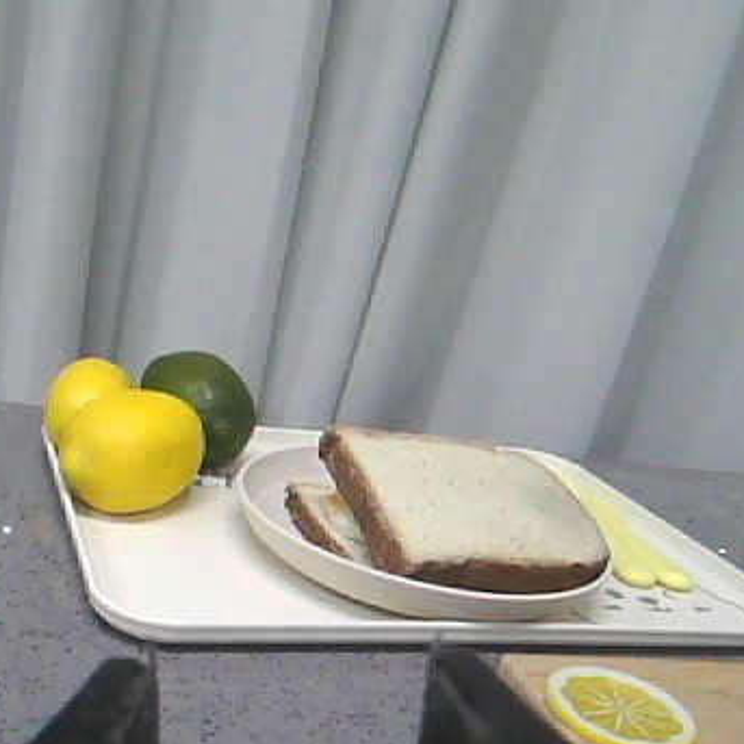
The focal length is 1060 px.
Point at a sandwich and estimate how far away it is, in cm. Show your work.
Location: (445, 510)
Opposite edges: (297, 486), (601, 536)
Span in the image = sqrt((601 - 297)^2 + (536 - 486)^2) = 308 px
Real span ≈ 16.4 cm
Depth = focal length * real span / span in the image = 1060 * 16.4 / 308 = 56.4 cm
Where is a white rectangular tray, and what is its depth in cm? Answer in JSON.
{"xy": [181, 573], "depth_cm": 51.0}
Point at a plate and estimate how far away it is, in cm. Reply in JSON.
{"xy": [441, 597], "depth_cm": 48.0}
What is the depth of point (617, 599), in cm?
58.2
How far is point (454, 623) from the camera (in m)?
0.487
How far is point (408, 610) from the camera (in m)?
0.491
